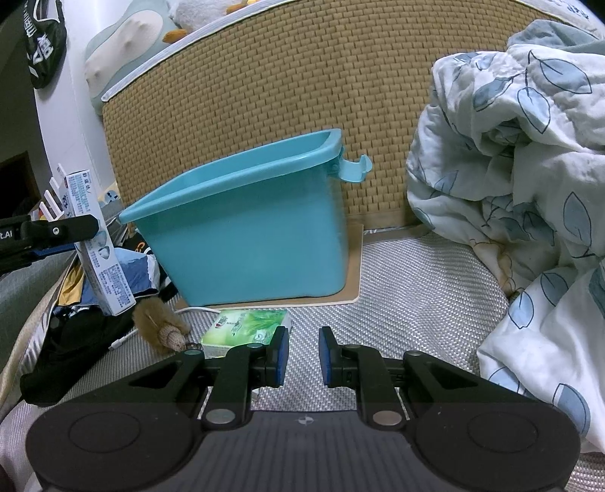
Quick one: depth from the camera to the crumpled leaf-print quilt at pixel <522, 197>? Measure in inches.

6.6in

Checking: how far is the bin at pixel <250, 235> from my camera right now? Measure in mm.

272mm

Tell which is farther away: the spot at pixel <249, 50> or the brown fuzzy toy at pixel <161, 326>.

the spot at pixel <249, 50>

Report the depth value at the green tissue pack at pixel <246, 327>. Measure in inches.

10.0in

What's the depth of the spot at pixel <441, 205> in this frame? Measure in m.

0.282m

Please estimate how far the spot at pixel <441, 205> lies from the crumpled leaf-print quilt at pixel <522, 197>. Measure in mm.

118mm

